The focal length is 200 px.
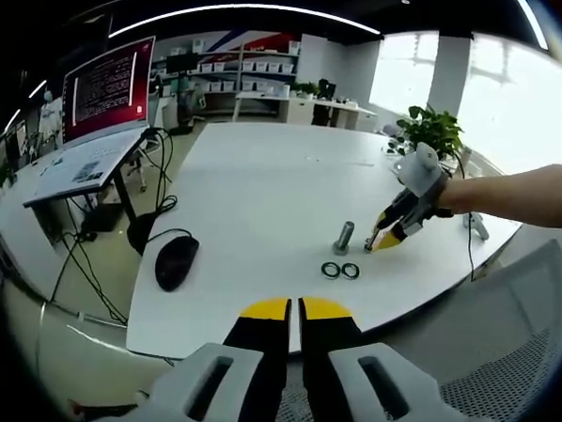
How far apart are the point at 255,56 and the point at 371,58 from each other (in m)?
2.965

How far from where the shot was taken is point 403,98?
8.436 ft

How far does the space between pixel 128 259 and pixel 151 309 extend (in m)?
1.455

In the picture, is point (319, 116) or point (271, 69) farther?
point (271, 69)

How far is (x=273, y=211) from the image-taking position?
0.457 metres

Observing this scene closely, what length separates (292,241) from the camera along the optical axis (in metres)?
0.388

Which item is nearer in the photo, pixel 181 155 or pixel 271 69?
pixel 181 155

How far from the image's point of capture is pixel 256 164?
2.115ft

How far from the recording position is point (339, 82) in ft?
15.085

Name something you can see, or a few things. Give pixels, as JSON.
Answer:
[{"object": "outstretched bare forearm", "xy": [519, 195]}]

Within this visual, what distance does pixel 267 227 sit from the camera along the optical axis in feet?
1.356

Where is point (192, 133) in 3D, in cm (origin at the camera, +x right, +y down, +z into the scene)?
(-181.6, -155.3, 355.2)

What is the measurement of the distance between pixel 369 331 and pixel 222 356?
283 millimetres

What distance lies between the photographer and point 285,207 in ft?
1.555

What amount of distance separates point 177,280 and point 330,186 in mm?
469

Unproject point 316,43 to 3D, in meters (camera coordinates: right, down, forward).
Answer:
(0.882, -4.505, 3.901)

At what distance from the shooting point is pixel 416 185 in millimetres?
249

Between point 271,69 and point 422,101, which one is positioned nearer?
point 422,101
